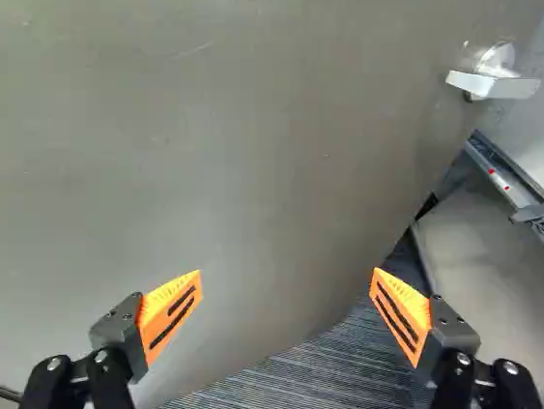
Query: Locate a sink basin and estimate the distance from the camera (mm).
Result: not in this picture
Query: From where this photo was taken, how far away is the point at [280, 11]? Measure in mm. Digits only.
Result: 212
